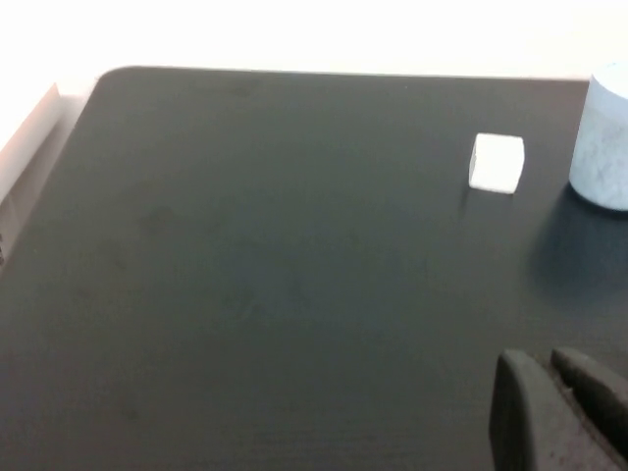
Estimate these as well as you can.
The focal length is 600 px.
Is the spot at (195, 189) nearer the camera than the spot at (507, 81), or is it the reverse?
the spot at (195, 189)
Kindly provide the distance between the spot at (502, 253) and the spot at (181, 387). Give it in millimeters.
221 millimeters
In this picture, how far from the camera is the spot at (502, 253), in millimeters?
392 millimeters
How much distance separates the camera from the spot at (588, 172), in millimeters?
432 millimeters
